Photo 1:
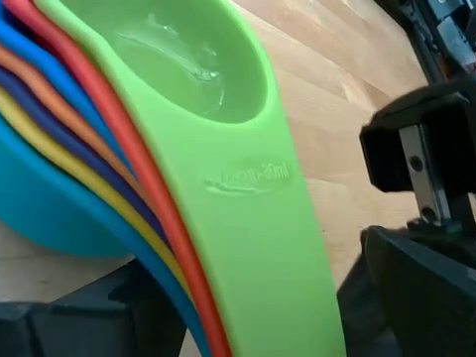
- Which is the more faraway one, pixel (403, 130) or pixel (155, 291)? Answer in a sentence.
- In this photo, of pixel (403, 130) and pixel (155, 291), the more distant one is pixel (403, 130).
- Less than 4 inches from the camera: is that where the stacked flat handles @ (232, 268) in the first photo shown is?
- yes
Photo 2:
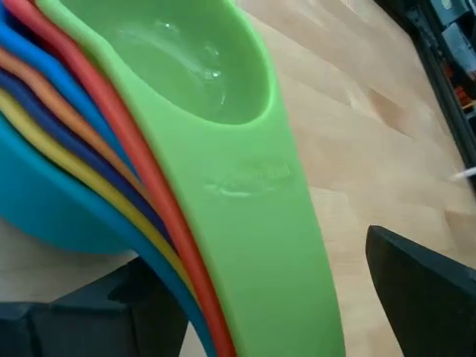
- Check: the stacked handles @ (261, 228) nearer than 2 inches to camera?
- no
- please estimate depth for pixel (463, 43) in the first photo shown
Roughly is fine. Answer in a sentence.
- The camera sees pixel (463, 43) in the first photo shown at a depth of 67 inches.
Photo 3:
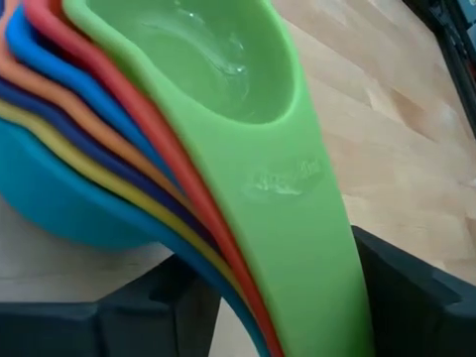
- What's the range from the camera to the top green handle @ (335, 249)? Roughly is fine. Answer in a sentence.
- Looking through the camera, the top green handle @ (335, 249) is about 3 inches away.
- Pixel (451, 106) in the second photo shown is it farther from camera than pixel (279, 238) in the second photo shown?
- yes
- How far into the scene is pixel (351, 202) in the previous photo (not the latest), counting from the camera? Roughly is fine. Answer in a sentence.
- From where the picture was taken, pixel (351, 202) in the previous photo (not the latest) is about 10 inches away.
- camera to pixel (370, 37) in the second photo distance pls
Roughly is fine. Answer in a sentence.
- The distance between the camera and pixel (370, 37) in the second photo comes out to 18 inches.
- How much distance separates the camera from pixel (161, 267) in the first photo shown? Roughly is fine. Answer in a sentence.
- Pixel (161, 267) in the first photo shown lies at roughly 3 inches from the camera.
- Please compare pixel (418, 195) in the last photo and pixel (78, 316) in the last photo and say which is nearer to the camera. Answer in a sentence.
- Of pixel (418, 195) in the last photo and pixel (78, 316) in the last photo, nearest the camera position is pixel (78, 316) in the last photo.
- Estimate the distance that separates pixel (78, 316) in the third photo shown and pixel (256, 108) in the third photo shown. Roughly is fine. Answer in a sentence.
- The vector from pixel (78, 316) in the third photo shown to pixel (256, 108) in the third photo shown has a length of 2 inches.
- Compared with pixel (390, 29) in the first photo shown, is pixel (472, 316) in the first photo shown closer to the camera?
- yes
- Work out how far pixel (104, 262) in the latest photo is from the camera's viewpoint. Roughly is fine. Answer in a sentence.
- Looking through the camera, pixel (104, 262) in the latest photo is about 4 inches away.
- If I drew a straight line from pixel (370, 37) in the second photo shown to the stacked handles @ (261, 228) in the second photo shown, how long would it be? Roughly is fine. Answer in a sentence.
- Pixel (370, 37) in the second photo shown and the stacked handles @ (261, 228) in the second photo shown sit about 19 inches from each other.
